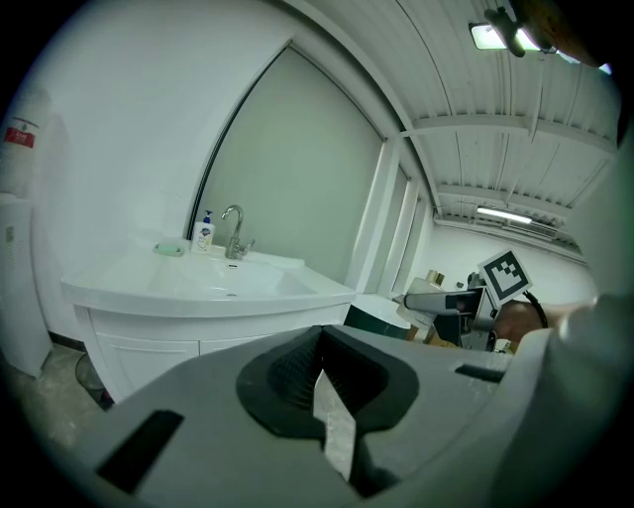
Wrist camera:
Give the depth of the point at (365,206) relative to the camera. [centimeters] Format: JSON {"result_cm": 178.1}
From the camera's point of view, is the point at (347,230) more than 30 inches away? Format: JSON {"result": true}
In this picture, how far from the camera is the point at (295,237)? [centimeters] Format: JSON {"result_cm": 120.3}
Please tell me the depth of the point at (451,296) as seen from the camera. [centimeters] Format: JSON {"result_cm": 16.4}
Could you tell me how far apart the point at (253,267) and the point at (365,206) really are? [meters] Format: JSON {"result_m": 1.536}
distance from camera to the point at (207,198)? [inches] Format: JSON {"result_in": 28.5}
